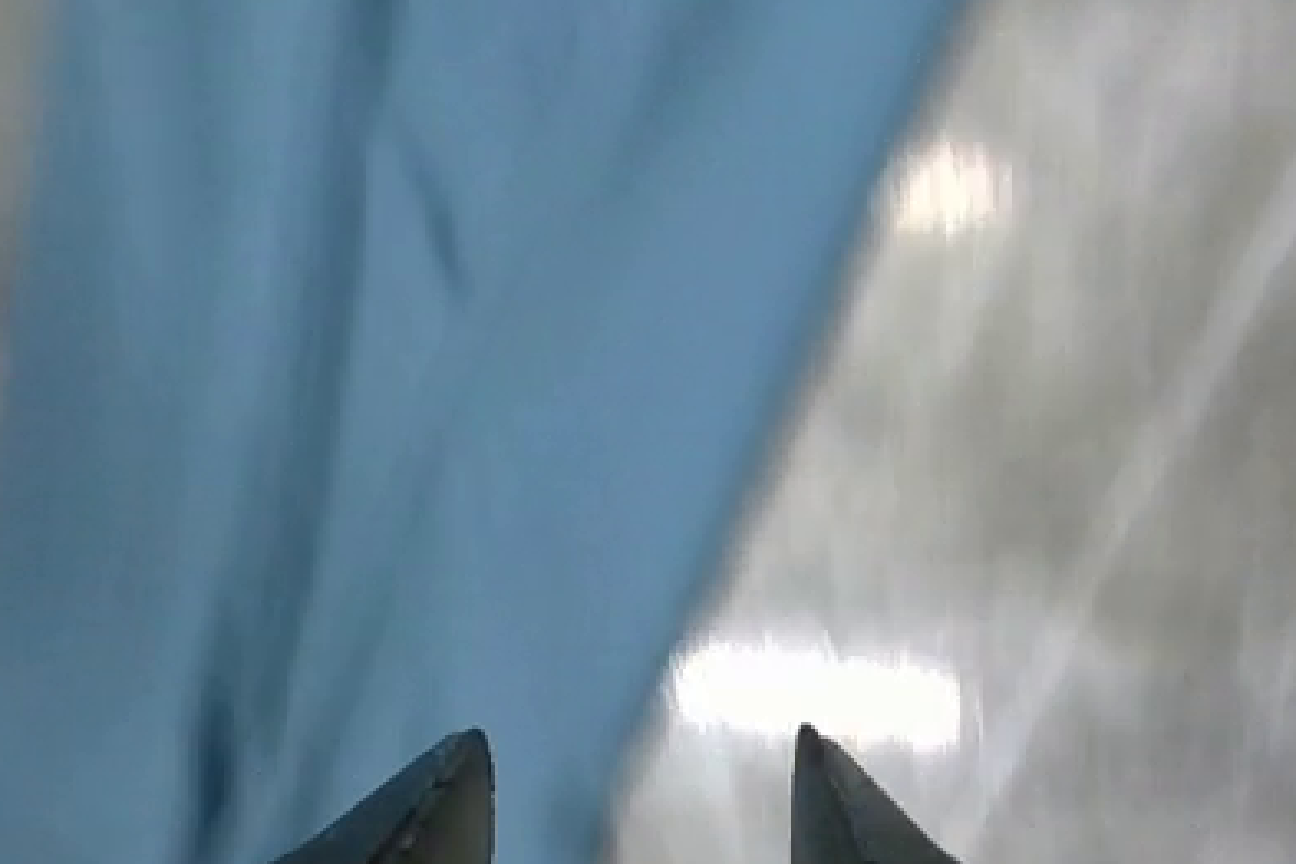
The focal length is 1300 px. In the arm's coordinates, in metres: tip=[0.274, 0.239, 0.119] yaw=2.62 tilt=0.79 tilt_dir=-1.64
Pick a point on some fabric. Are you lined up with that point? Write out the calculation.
Fabric: pixel (463, 153)
Going straight down, the gripper lands at: (896, 610)
Gap right in the picture ~ -0.093 m
Gap up in the picture ~ 0.090 m
Picture right, in the arm's axes = (cos(yaw), sin(yaw)) = (cos(2.62), sin(2.62)) = (-0.867, 0.498)
Picture up, in the arm's axes = (-sin(yaw), cos(yaw)) = (-0.498, -0.867)
Move = gap right * picture right + gap up * picture up = -0.093 * (-0.867, 0.498) + 0.090 * (-0.498, -0.867) = (0.036, -0.124) m
Target = tip + move = (0.274, 0.239) + (0.036, -0.124) = (0.310, 0.115) m
Distance to move = sqrt(0.036**2 + (-0.124)**2) = 0.129 m
Lined up (within 0.02 m)? 0.129 >= 0.02, so no
